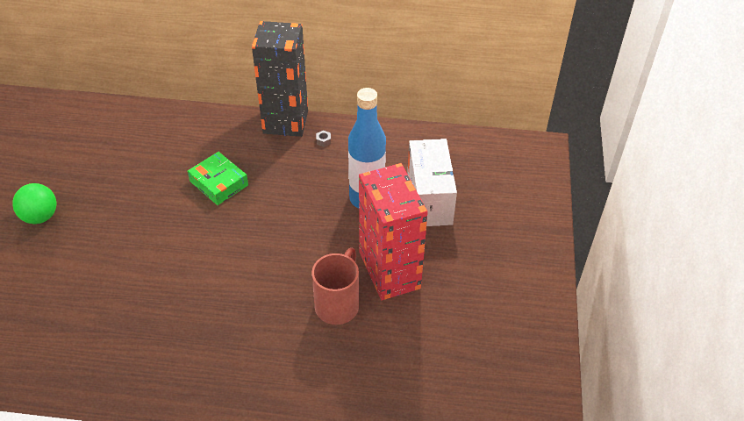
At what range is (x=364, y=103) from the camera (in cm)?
122.8

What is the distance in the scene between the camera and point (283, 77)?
139.9 cm

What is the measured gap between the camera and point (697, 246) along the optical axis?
3.494ft

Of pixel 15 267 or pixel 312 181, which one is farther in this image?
pixel 312 181

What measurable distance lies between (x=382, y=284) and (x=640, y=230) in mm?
458

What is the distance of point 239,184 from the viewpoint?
1.401 metres

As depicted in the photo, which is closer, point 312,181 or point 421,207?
point 421,207

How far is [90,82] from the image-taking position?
1970 millimetres

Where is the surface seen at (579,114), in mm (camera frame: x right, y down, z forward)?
(685, -317, 2711)

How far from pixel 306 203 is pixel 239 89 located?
63.2cm

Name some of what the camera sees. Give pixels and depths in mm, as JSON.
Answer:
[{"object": "box", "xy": [433, 179], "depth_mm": 1324}]

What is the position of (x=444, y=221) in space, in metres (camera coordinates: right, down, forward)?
(0.120, 0.018, 1.358)

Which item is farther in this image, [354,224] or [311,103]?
[311,103]

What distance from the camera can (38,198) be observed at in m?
1.320

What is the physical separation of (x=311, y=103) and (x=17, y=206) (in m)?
0.791

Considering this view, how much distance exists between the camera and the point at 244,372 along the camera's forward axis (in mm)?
1184

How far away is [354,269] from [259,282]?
0.172 metres

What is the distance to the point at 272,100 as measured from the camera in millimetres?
1441
